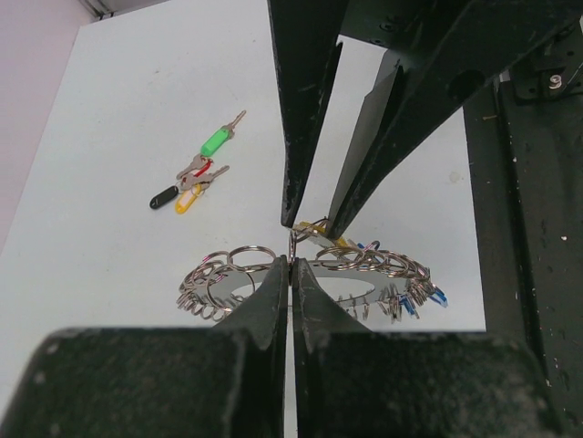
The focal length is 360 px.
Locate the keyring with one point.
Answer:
[384, 265]

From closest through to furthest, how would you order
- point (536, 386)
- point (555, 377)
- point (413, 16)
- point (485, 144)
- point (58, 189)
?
point (536, 386) → point (413, 16) → point (555, 377) → point (485, 144) → point (58, 189)

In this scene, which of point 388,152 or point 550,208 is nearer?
point 388,152

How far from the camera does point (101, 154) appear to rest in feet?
1.911

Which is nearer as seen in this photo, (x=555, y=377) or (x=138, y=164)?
(x=555, y=377)

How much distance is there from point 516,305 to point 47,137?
769 millimetres

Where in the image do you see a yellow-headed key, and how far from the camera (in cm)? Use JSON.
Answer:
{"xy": [185, 202], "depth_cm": 48.2}

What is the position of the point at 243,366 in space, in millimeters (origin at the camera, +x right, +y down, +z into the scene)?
(-6, 16, 39)

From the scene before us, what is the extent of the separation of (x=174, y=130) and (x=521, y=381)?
575mm

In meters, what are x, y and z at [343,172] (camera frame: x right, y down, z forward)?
(0.019, -0.019, 0.137)

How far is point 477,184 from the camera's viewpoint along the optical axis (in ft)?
1.229

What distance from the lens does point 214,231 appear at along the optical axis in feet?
1.498

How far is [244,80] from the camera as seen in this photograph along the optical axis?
0.533 metres

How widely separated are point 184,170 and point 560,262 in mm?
452

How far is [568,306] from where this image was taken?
307 mm

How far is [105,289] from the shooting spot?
483 millimetres

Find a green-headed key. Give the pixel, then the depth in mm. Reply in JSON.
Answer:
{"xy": [217, 139], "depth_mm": 500}

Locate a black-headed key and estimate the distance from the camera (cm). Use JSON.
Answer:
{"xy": [164, 196], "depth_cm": 49.7}

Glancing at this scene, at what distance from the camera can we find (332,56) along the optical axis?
0.292 ft

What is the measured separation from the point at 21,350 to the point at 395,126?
606mm

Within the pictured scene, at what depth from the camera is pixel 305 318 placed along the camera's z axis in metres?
0.084
